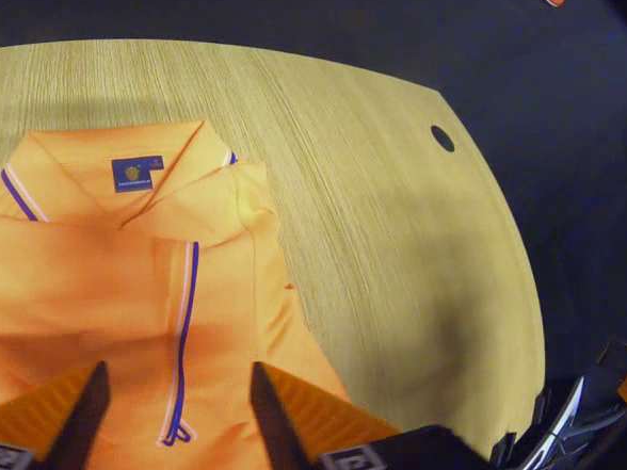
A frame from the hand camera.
* **deeper of the spot at column 112, row 331 and the spot at column 332, row 32:** The spot at column 332, row 32
* **distance from camera to the spot at column 128, row 268:** 7.6 inches
* **larger camera distance the spot at column 360, row 252 or the spot at column 207, row 341:** The spot at column 360, row 252
* **the spot at column 176, row 15 / the spot at column 332, row 32 distance:** 7.6 inches
* **depth to the spot at column 97, row 52:** 10.5 inches
* **viewer distance to the spot at column 176, row 15:** 11.3 inches
* **est. distance the spot at column 360, row 252 to the spot at column 97, row 52:** 14.3 inches
